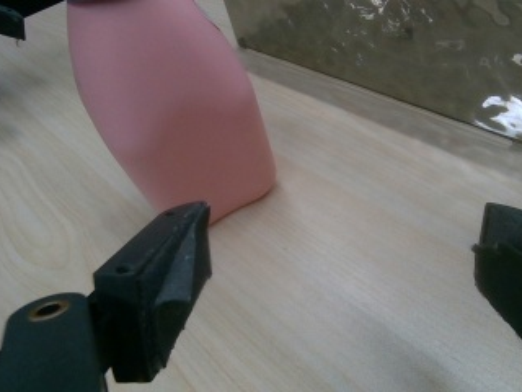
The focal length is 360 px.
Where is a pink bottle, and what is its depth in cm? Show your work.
Location: (163, 85)
Edge pixels: (101, 133), (237, 60)
Size in pixels = √((237 − 101)² + (133 − 60)²) = 154 px
Real size ≈ 6.2 cm
Distance from the camera = focal length × real size / size in pixels = 360 × 6.2 / 154 = 14.5 cm
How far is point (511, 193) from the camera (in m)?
0.181
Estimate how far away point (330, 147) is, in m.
0.221
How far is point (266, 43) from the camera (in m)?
0.288
